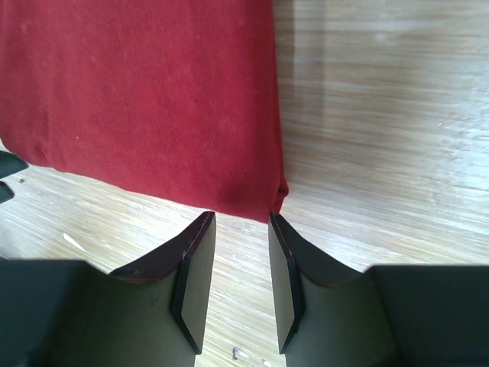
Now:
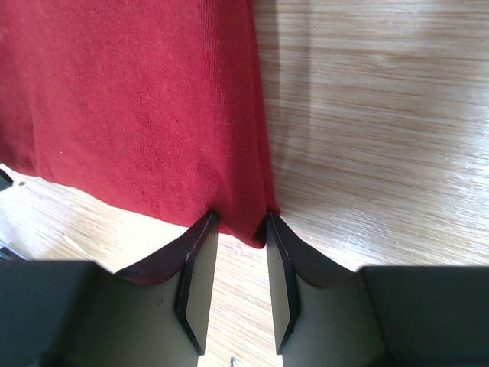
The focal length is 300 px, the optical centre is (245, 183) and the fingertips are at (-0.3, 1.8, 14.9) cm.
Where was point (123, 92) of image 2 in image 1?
[146, 75]
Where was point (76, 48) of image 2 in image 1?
[105, 34]
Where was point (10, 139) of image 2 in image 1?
[22, 128]
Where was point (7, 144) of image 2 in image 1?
[19, 134]
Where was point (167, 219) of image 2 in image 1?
[179, 199]
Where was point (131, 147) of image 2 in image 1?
[149, 129]
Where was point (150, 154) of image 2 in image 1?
[166, 134]
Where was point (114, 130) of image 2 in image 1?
[134, 112]
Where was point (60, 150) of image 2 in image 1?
[77, 135]
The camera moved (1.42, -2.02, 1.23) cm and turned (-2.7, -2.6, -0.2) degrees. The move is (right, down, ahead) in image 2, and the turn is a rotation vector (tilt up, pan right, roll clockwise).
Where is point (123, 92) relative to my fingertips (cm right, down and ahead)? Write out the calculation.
Same point in image 1: (146, 75)
Lens distortion: small
Without the rotation = (146, 75) rotated by (2.7, 2.6, 0.2) degrees = (160, 60)
Disparity in x = 160 − 123 = 37 px
Pixels from centre = 160 − 245 = -85 px
Depth = (focal length × move right − pixels from centre × move ahead) ÷ disparity = (300 × 1.42 − (-85) × 1.23) ÷ 37 = (426 − (-104.55)) ÷ 37 = 530.55 ÷ 37 = 14.3 cm
Right of the camera = (x − centre x) × depth ÷ focal length = (123 − 245) × 14.3 ÷ 300 = -5.8 cm
Down from the camera = (y − centre y) × depth ÷ focal length = (92 − 183) × 14.3 ÷ 300 = -4.3 cm
Offset = (right, down, depth) − fingertips = (-5.8, -4.3, 14.3) − (-0.3, 1.8, 14.9) = (-5.5, -6.1, -0.6) cm
Between the fingers? no
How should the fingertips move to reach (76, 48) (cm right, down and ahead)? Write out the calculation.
Same point in image 1: (105, 34)
Lens distortion: small
Without the rotation = (105, 34) rotated by (2.7, 2.6, 0.2) degrees = (119, 19)
Disparity in x = 119 − 76 = 43 px
Pixels from centre = 119 − 245 = -126 px
Depth = (focal length × move right − pixels from centre × move ahead) ÷ disparity = (300 × 1.42 − (-126) × 1.23) ÷ 43 = (426 − (-154.98)) ÷ 43 = 580.98 ÷ 43 = 13.5 cm
Right of the camera = (x − centre x) × depth ÷ focal length = (76 − 245) × 13.5 ÷ 300 = -7.6 cm
Down from the camera = (y − centre y) × depth ÷ focal length = (48 − 183) × 13.5 ÷ 300 = -6.1 cm
Offset = (right, down, depth) − fingertips = (-7.6, -6.1, 13.5) − (-0.3, 1.8, 14.9) = (-7.3, -7.9, -1.4) cm
Between the fingers? no
